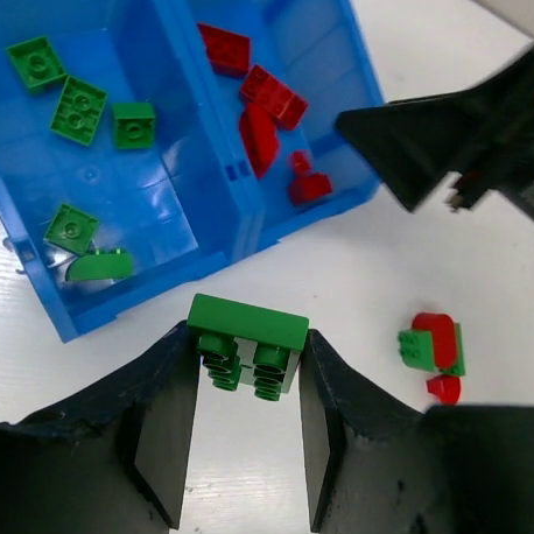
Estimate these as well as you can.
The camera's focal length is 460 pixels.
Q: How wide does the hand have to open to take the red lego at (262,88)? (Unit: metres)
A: around 0.029 meters
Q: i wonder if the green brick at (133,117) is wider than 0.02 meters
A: yes
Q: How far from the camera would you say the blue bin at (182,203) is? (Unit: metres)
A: around 0.407 meters
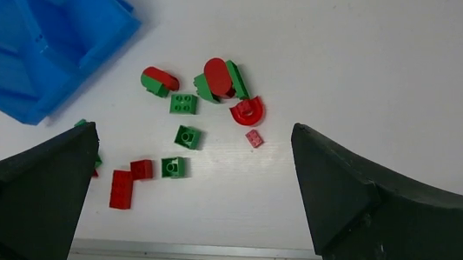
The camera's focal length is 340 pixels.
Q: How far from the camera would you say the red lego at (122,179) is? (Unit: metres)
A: around 0.581 meters
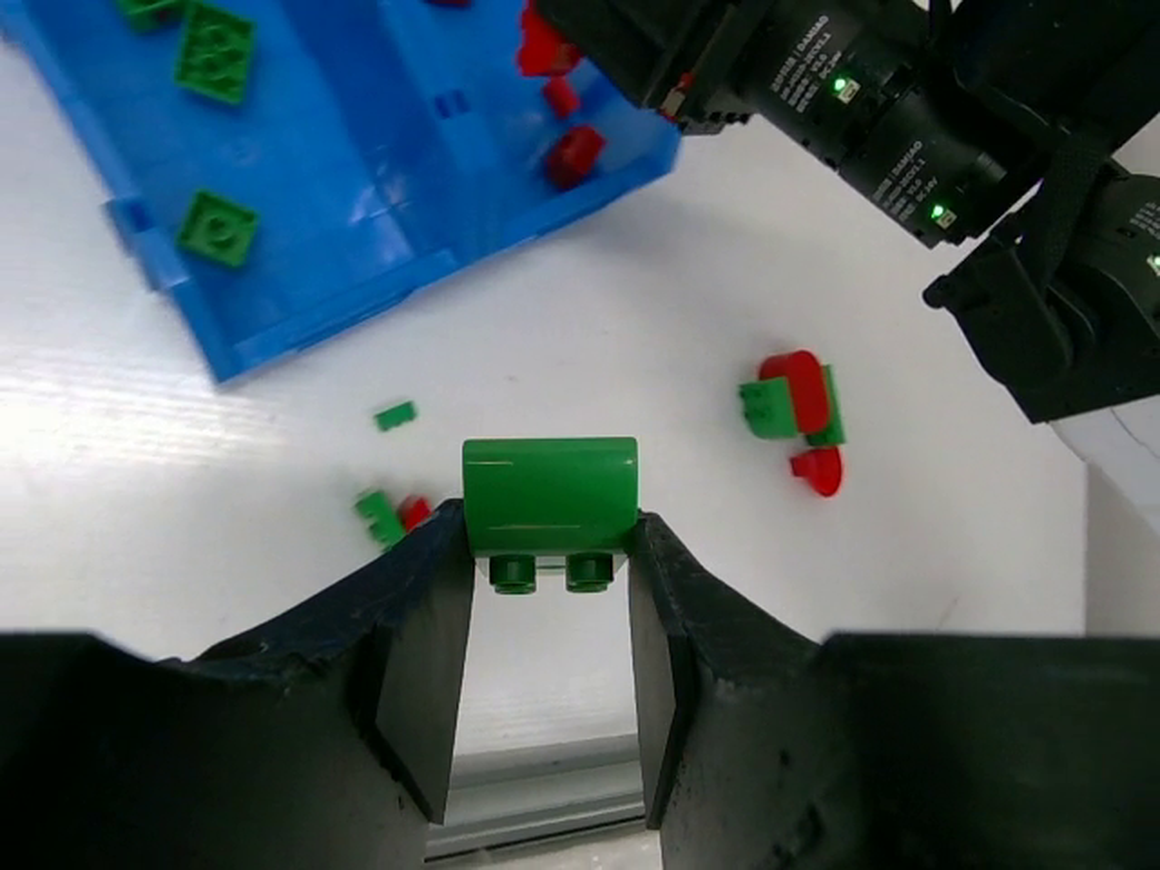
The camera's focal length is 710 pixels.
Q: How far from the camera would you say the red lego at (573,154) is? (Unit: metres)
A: around 0.449 meters
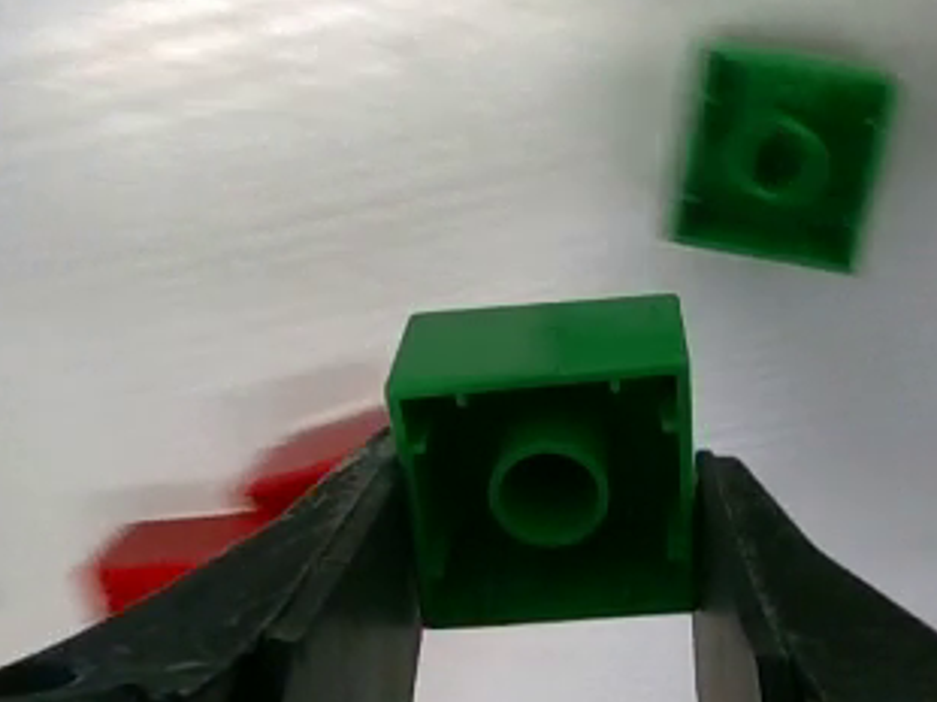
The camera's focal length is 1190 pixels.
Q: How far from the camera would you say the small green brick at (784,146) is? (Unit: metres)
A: around 0.188 meters
